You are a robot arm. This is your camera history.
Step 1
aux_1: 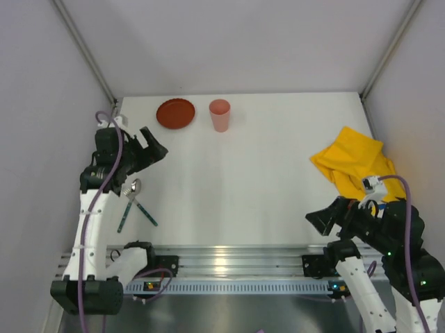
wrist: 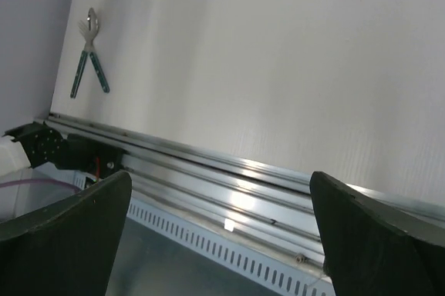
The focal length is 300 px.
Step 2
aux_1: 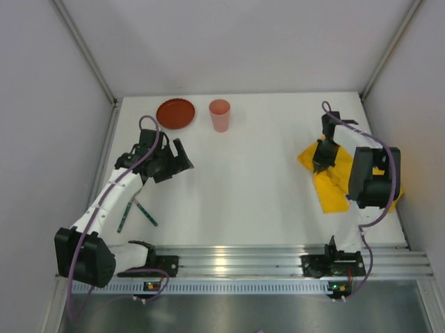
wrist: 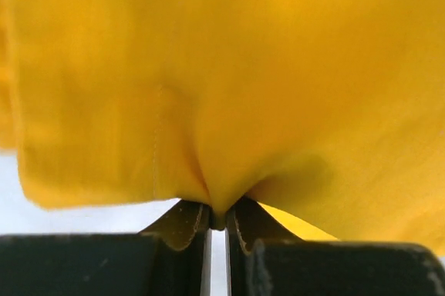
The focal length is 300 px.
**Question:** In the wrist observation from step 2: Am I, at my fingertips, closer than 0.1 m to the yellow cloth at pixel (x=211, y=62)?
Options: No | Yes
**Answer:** Yes

